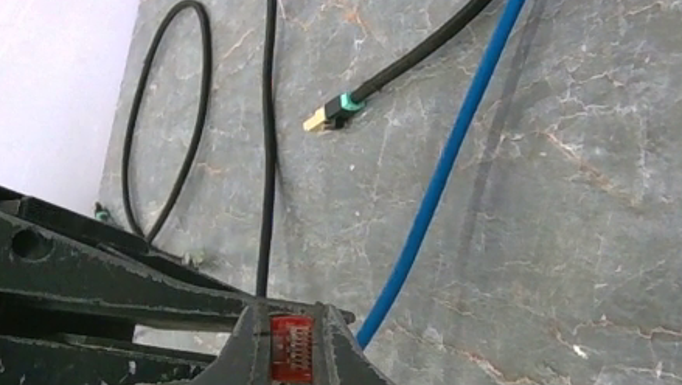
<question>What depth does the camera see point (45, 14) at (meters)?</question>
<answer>0.776 meters</answer>
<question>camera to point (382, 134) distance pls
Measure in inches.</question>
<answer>13.1 inches</answer>
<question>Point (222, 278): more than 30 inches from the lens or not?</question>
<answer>no</answer>
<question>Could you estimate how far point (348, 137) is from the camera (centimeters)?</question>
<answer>35.8 centimeters</answer>
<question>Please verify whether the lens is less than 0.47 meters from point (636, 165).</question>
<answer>yes</answer>
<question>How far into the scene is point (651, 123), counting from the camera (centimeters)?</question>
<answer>21.6 centimeters</answer>
